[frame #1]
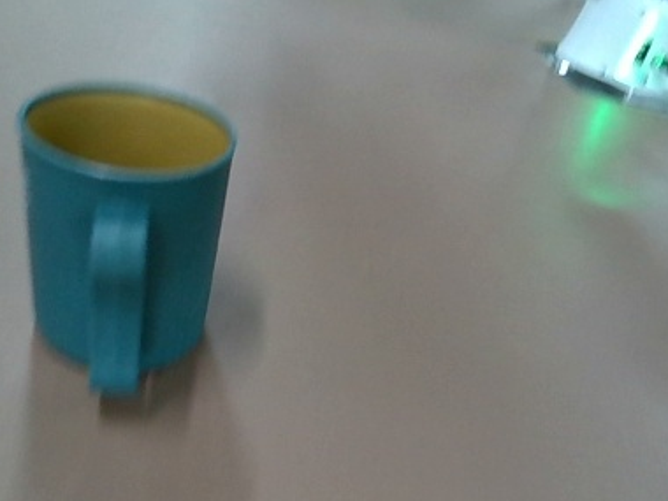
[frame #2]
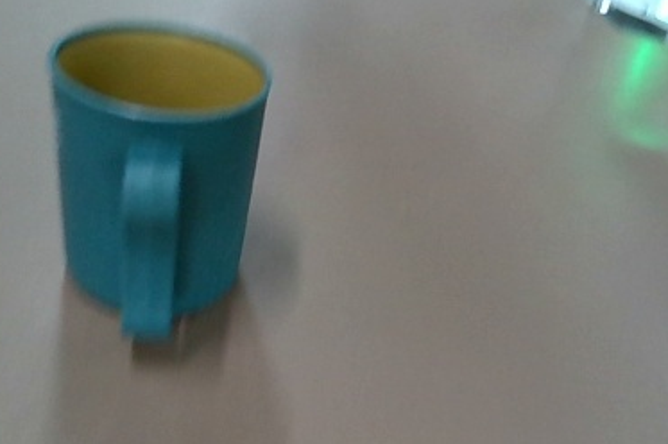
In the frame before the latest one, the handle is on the left.
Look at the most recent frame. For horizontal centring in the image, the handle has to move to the right.
